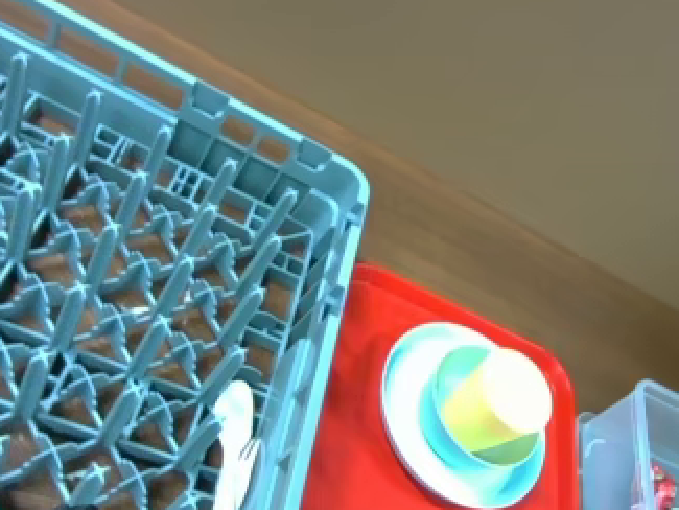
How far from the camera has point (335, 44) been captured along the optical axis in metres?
0.720

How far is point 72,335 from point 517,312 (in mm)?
463

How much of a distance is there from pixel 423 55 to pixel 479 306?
10.63 inches

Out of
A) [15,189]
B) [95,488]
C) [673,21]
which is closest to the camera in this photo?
[95,488]

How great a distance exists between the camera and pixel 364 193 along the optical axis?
59.3 cm

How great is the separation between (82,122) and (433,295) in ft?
1.126

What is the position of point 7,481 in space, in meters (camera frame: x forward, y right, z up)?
(0.436, -0.199, -0.138)

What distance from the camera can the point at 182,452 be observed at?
0.478 m

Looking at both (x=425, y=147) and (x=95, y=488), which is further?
(x=425, y=147)

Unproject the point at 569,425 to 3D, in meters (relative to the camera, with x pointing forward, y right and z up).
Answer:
(0.671, 0.239, -0.177)

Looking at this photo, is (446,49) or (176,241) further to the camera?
(446,49)

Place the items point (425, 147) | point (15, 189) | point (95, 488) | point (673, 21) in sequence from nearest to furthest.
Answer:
point (95, 488) → point (15, 189) → point (673, 21) → point (425, 147)

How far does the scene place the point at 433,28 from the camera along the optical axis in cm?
68.4

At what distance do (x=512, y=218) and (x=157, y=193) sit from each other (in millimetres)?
441

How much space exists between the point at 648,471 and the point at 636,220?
35.7cm

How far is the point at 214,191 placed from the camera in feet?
2.008

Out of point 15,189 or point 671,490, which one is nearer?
point 15,189

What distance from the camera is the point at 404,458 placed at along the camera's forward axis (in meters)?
0.557

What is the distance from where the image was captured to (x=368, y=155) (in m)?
0.784

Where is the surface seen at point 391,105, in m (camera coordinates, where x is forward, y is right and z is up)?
(0.760, 0.060, 0.164)

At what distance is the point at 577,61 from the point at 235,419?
48.2 cm

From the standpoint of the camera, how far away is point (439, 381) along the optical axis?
1.916 feet

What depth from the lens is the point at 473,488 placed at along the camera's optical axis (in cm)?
56.4
